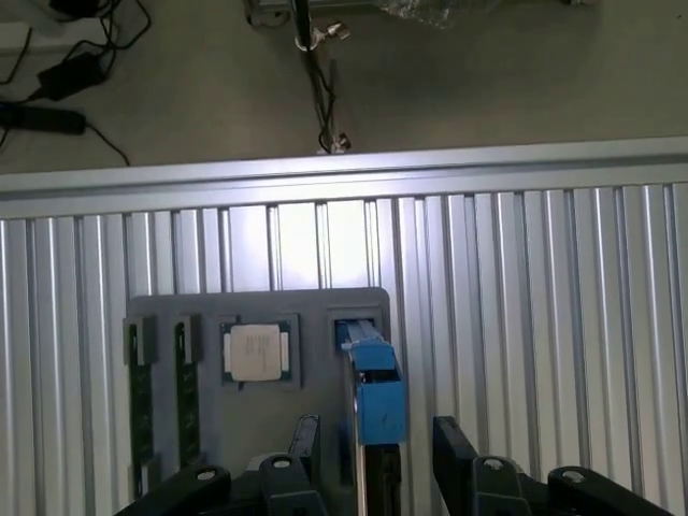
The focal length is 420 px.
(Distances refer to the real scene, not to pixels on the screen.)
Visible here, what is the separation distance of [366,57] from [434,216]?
1009 millimetres

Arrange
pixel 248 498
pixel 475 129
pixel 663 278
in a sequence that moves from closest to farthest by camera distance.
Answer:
pixel 248 498, pixel 663 278, pixel 475 129

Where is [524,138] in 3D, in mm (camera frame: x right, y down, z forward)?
(504, -348, 1173)

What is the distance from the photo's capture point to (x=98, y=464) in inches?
13.24

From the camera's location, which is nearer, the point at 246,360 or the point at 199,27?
the point at 246,360

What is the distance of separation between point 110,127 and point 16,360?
41.50 inches

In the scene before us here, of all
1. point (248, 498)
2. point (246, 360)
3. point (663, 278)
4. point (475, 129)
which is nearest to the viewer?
point (248, 498)

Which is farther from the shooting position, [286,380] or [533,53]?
[533,53]

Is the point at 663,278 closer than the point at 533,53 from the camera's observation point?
Yes

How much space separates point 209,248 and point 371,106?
3.147ft

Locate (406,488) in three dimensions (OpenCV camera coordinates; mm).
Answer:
(50, 179, 333)

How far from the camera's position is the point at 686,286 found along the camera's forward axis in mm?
336

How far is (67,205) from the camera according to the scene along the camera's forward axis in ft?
1.122

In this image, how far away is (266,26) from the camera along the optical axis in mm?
1200

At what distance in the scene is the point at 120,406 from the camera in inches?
13.29

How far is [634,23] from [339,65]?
844 mm

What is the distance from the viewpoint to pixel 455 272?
33.8 cm

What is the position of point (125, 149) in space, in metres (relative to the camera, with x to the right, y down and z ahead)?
(-0.621, -0.322, 1.196)

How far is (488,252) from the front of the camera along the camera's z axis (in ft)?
1.109

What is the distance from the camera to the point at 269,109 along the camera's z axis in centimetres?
119.3

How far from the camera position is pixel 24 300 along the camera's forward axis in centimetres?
34.2

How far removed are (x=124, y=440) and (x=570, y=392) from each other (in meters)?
0.359

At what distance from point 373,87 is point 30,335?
3.487 feet
